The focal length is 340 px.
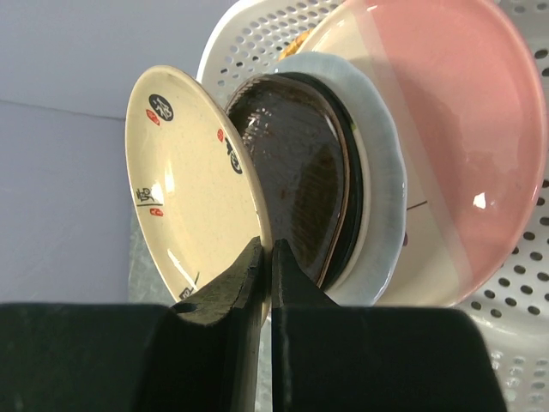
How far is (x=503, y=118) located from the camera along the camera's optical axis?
154mm

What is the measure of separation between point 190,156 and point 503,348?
22.9 centimetres

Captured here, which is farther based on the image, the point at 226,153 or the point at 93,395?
the point at 226,153

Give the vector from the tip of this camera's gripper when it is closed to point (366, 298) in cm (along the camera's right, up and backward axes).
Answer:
(5.0, -3.0, -2.4)

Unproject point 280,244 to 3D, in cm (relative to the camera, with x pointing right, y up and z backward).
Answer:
(0.0, -1.6, -13.1)

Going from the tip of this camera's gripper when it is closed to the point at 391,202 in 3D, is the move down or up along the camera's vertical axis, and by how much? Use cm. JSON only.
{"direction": "up", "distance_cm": 1.9}

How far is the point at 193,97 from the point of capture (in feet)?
0.53

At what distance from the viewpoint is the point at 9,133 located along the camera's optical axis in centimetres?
61.9

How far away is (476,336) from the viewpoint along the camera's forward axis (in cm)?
3.2

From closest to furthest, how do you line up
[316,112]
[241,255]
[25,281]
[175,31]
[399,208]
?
[241,255] → [399,208] → [316,112] → [175,31] → [25,281]

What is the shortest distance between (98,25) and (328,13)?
0.29 m

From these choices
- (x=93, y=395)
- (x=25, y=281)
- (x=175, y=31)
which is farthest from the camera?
(x=25, y=281)

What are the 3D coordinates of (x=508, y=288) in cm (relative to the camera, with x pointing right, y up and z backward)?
(14.2, -5.3, -20.9)

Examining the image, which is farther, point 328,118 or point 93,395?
point 328,118

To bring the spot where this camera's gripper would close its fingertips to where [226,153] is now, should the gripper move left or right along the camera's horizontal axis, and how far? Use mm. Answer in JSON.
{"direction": "left", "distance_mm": 22}

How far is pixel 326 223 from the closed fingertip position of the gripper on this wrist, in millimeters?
45

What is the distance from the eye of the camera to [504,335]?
21.0 centimetres

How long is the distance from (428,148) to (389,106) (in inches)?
1.43

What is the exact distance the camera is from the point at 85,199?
70.8 centimetres

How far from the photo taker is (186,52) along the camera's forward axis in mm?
452

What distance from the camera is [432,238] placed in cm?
18.4

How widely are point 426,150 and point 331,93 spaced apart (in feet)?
0.20

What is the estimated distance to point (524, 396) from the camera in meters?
0.20

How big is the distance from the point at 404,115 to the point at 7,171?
0.72m

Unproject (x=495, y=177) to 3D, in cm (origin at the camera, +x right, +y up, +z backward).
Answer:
(10.1, 1.3, -15.7)

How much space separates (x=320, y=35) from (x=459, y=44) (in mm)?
107

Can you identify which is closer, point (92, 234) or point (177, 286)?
point (177, 286)
